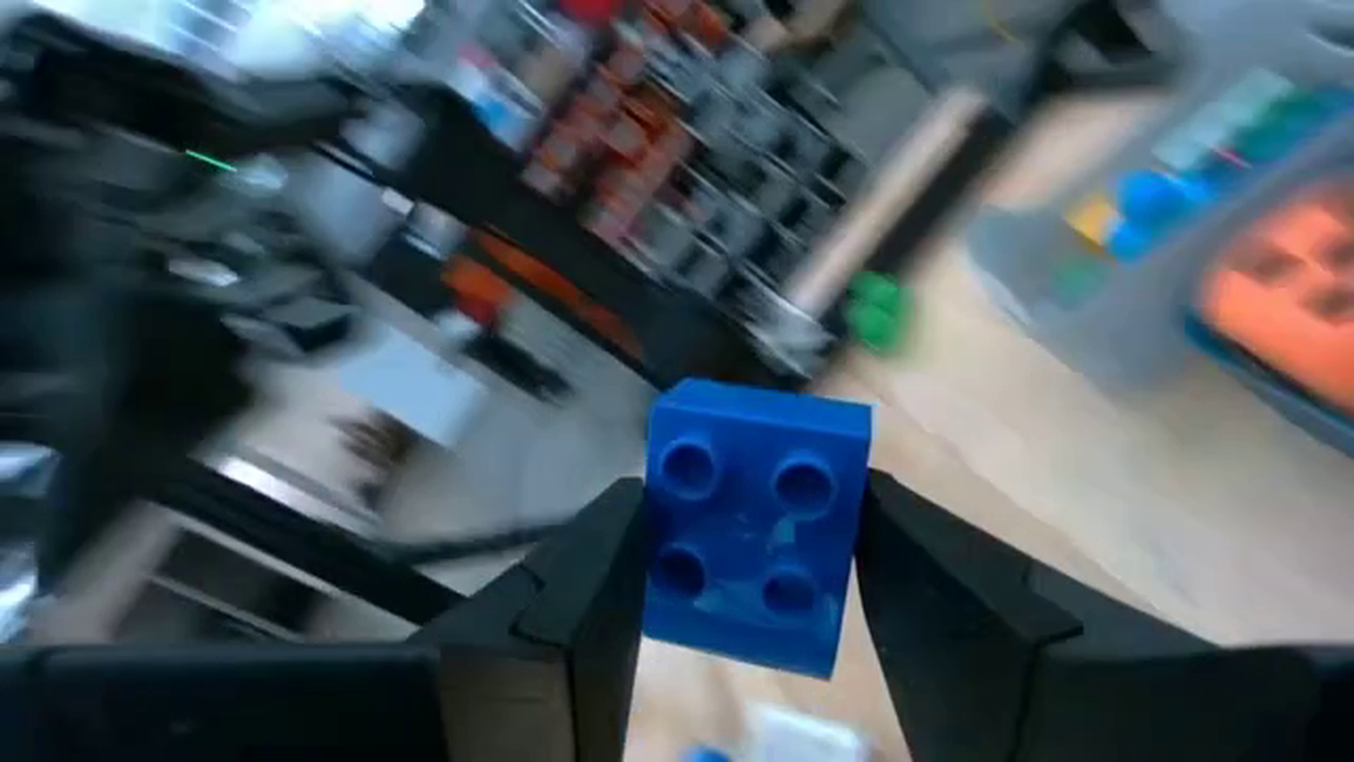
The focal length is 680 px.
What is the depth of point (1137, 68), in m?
0.508
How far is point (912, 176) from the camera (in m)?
0.717
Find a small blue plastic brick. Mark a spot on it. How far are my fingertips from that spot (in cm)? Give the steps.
Where the fingertips would meet: pixel (746, 501), depth ≈ 10.9 cm
Small blue plastic brick: pixel (758, 454), depth ≈ 9.5 cm
Ahead = object depth - fingertip depth = 9.5 - 10.9 = -1.4 cm
Right of the fingertips ≈ 0.0 cm
Down from the fingertips ≈ -0.9 cm
Straight-line distance = √(ahead² + right² + down²) = √((-1.4)² + 0.0² + (-0.9)²) = 1.7 cm
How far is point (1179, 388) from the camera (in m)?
0.358
